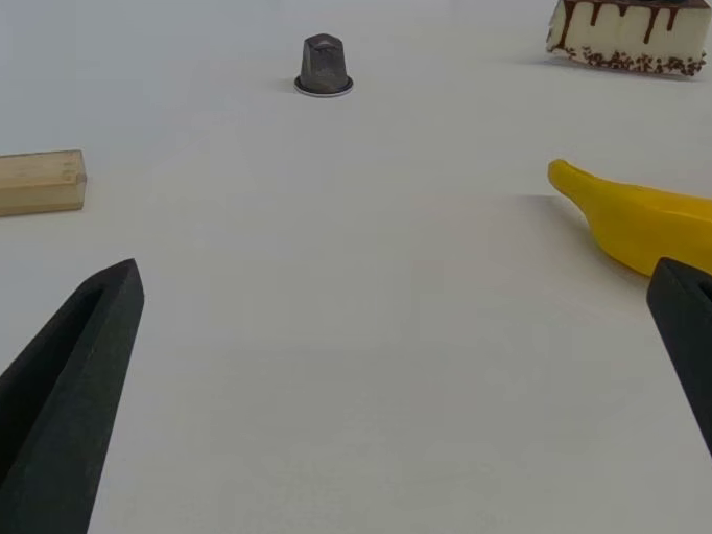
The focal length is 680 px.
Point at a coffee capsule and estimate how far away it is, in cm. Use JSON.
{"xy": [323, 65], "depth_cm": 39.0}
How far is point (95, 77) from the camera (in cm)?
40.7
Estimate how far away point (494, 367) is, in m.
0.239
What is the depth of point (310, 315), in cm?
25.6
